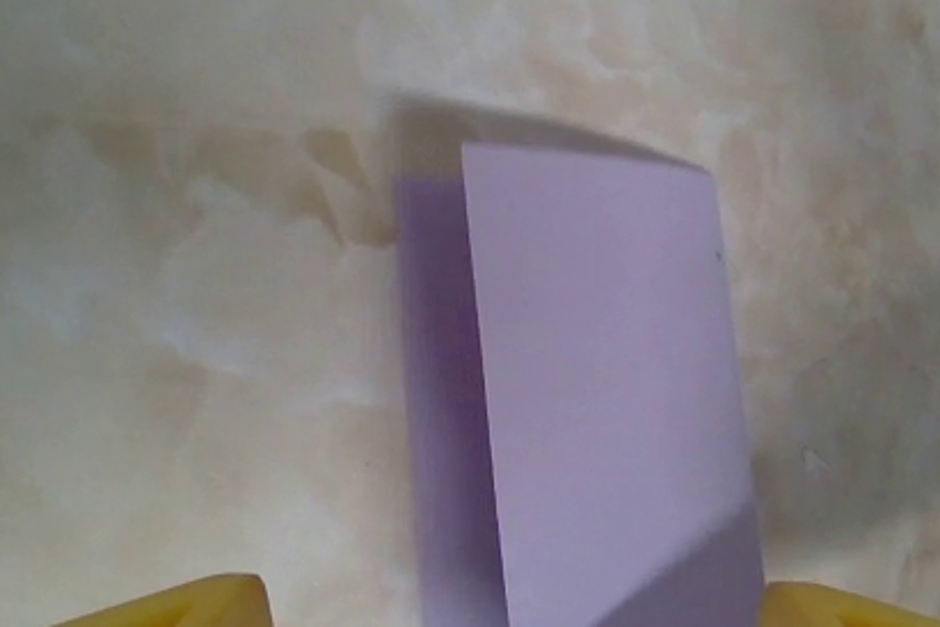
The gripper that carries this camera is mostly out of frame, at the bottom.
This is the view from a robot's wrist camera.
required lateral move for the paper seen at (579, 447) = right
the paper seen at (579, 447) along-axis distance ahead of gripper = 0.07 metres
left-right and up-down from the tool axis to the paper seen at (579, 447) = right by 0.01 metres, down by 0.03 metres
